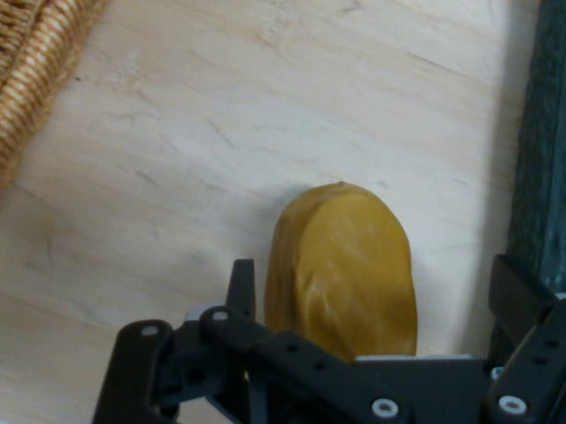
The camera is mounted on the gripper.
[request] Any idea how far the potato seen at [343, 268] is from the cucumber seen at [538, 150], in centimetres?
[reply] Approx. 11.3 centimetres.
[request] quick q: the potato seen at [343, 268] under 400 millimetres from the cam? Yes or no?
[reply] Yes.
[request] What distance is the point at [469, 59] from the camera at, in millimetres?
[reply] Approx. 265 millimetres.
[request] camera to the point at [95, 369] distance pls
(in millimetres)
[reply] Approx. 215 millimetres.
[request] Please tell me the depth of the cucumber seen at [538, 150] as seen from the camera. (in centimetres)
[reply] Approx. 23.4 centimetres.
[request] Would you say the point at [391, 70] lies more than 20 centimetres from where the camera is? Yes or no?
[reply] Yes.
